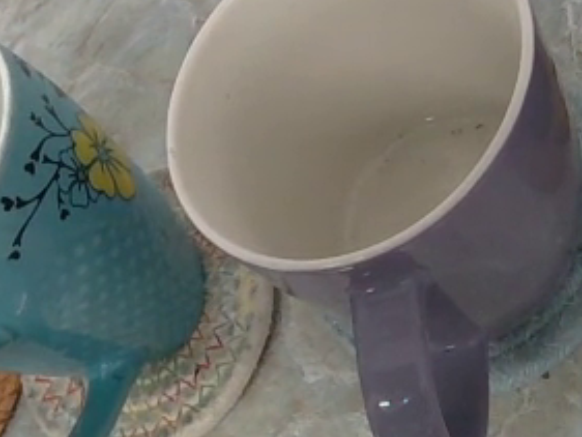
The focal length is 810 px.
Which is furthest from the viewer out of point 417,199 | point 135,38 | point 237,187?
point 135,38

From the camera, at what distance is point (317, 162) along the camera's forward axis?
23.5 centimetres

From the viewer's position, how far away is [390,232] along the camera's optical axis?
24.5 cm

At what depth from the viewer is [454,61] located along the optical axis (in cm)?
21.6

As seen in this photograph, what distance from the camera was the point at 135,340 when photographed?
9.67 inches

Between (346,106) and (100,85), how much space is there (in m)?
0.16

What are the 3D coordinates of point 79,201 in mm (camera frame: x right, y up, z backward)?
(-52, 4, -206)

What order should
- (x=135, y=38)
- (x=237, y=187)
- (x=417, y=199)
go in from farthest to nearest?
(x=135, y=38)
(x=417, y=199)
(x=237, y=187)

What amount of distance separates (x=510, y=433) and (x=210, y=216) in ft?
0.34

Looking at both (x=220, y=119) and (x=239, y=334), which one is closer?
(x=220, y=119)

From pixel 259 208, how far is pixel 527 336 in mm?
81

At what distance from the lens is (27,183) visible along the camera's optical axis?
0.626ft

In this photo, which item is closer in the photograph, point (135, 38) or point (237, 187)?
point (237, 187)

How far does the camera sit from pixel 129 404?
0.27 meters

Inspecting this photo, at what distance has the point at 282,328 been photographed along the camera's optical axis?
263mm

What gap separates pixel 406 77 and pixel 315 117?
0.03 meters

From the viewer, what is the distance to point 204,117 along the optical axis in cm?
19.5

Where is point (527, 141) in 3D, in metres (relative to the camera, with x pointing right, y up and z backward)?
(0.046, 0.015, -0.154)

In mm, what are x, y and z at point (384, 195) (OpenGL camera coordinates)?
(29, 7, -249)

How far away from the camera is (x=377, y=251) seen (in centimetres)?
15.1

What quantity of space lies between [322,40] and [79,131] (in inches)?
2.63

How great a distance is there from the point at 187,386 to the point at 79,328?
5.3 centimetres

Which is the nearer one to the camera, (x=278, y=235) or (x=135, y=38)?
(x=278, y=235)
